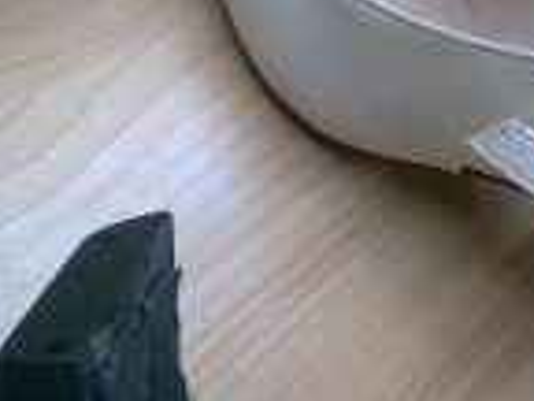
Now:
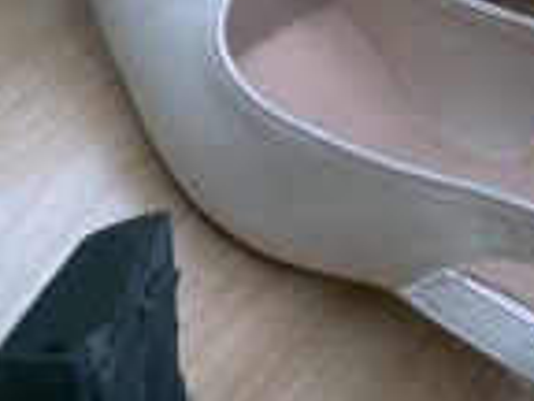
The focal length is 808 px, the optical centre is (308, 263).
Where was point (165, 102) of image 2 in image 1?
out of view
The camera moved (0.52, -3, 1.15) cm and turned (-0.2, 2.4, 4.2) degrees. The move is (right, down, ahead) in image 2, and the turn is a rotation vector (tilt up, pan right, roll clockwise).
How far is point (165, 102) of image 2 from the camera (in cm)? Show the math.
In image 1: out of view, so can't triangulate
Depth by eye ≈ 18.2 cm
